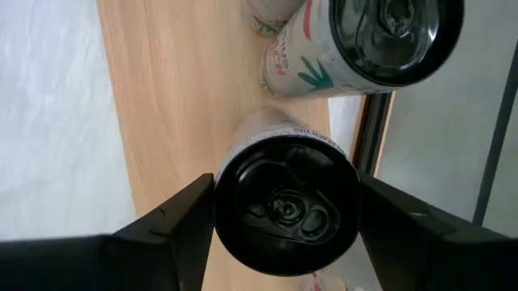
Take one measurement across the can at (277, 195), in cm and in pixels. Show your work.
True size ≈ 5.5 cm
Opposite edges: (223, 164), (354, 240)
Size in pixels = √((354 - 223)² + (240 - 164)²) = 151 px
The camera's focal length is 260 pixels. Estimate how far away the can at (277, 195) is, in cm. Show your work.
Distance = focal length · true size / size in pixels = 260 · 5.5 / 151 = 9.5 cm
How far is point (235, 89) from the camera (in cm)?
24.3
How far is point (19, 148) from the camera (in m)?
0.260
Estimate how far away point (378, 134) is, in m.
0.304
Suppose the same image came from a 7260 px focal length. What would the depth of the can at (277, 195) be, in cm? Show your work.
Distance = focal length · true size / size in pixels = 7260 · 5.5 / 151 = 264.4 cm
